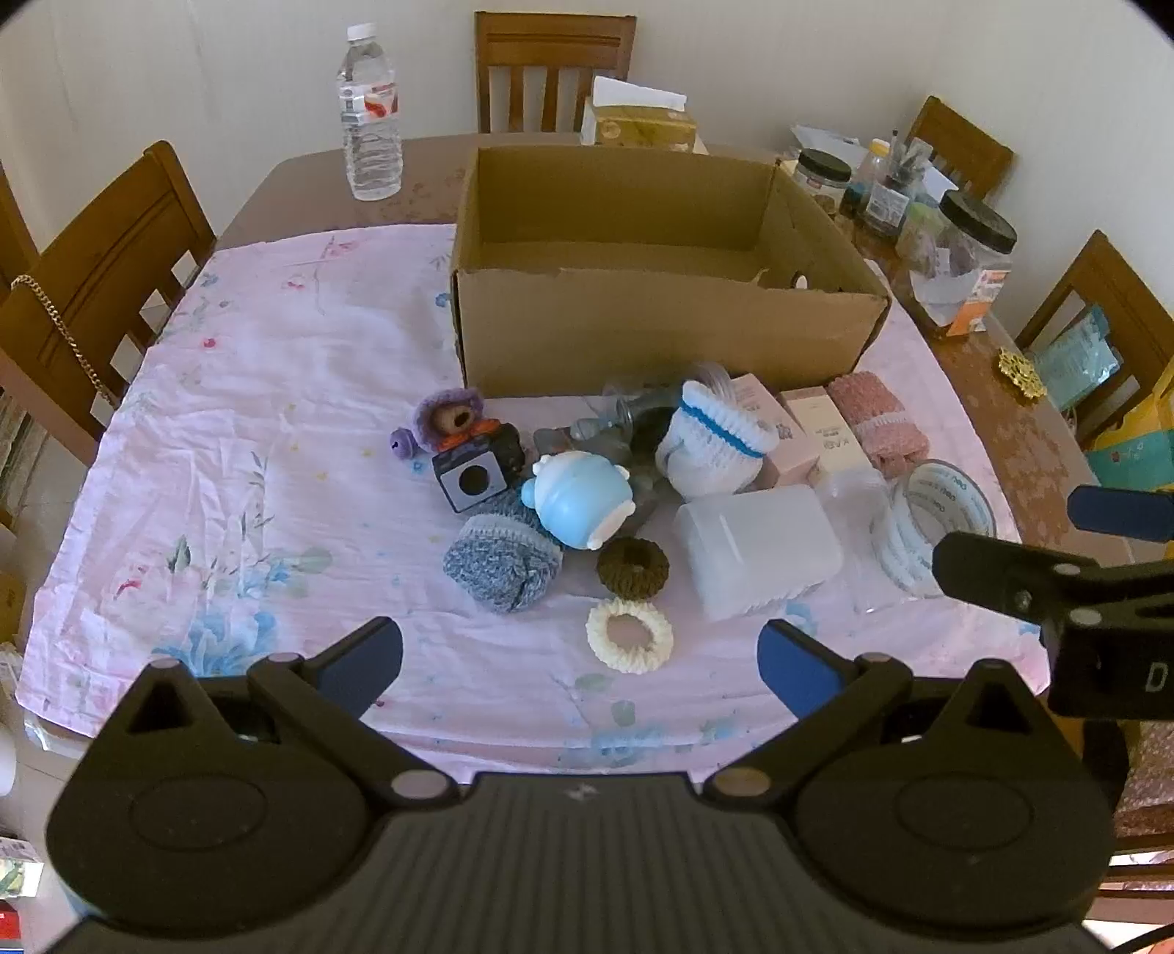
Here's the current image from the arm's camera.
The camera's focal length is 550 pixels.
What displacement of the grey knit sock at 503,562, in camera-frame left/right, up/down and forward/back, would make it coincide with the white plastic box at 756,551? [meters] Right 0.131 m, up 0.002 m and forward 0.019 m.
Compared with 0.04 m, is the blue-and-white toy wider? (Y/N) Y.
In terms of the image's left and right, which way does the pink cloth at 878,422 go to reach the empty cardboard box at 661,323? Left.
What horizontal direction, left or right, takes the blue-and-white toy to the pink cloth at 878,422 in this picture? Right.
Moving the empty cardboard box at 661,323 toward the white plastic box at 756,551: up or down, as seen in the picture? Down.
